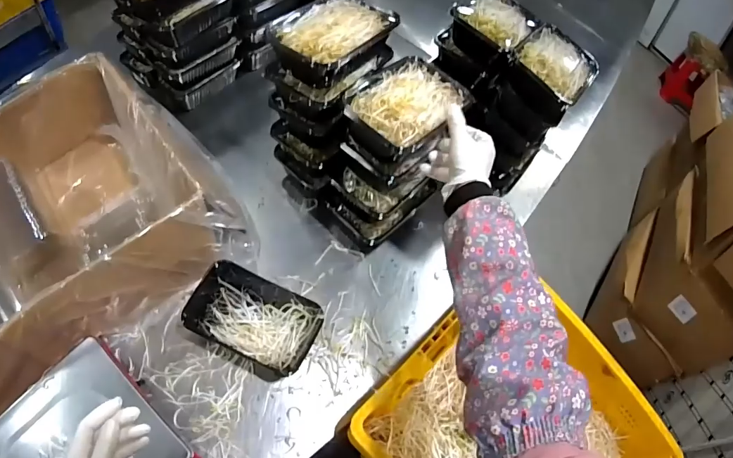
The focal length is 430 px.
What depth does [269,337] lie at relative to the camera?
61.0cm

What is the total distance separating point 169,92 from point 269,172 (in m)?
0.29

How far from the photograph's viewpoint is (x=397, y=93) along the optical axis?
22.58 inches

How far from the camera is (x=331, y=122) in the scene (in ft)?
2.08

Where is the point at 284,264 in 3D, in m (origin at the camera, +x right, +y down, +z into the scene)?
(-0.135, 0.059, 0.706)

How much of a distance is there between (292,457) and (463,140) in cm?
48.9

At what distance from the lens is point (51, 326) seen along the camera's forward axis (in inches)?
17.36

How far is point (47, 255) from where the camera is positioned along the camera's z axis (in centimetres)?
59.0

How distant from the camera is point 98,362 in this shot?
1.550 feet

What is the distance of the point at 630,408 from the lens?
67.2cm

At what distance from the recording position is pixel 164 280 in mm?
592

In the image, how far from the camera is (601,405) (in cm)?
71.7

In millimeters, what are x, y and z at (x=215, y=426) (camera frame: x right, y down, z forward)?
(-210, 290, 556)

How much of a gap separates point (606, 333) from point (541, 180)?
1152 mm

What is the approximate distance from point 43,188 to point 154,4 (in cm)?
41.8

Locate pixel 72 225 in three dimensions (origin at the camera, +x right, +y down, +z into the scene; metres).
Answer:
(-0.520, -0.013, 0.645)

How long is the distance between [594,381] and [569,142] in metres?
0.59
